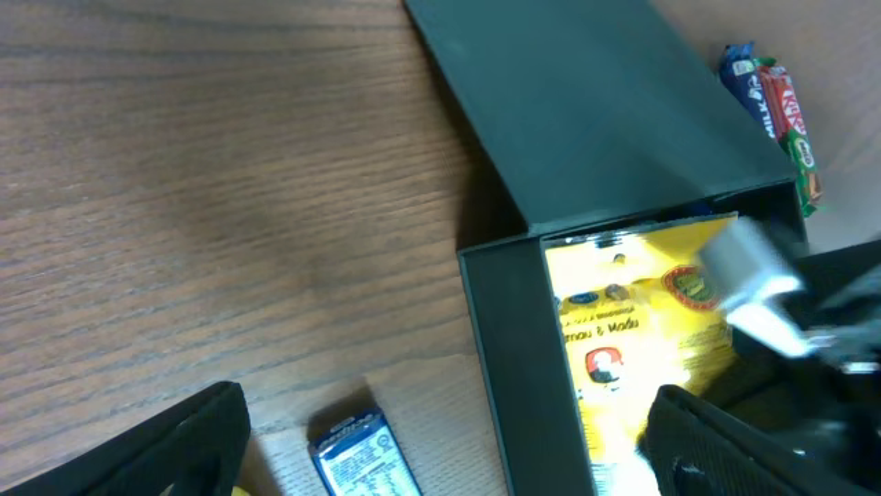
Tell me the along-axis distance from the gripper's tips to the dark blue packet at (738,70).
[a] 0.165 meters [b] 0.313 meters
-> [b]
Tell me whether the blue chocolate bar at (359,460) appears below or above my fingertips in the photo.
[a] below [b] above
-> [a]
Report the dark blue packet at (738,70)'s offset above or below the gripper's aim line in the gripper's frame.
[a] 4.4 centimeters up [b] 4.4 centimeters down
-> [a]
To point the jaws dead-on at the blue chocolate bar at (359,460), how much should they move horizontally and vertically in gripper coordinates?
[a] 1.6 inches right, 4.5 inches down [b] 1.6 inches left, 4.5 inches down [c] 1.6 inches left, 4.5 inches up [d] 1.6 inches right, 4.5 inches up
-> [b]
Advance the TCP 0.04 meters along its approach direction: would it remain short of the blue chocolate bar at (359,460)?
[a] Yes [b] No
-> [a]
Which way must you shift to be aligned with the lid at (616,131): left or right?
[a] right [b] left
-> [a]
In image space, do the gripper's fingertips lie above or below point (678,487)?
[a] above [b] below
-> [a]
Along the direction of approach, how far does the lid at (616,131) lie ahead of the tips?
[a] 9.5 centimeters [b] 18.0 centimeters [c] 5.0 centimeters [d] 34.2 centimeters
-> [b]
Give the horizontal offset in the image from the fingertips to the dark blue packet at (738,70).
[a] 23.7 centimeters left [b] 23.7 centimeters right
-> [b]
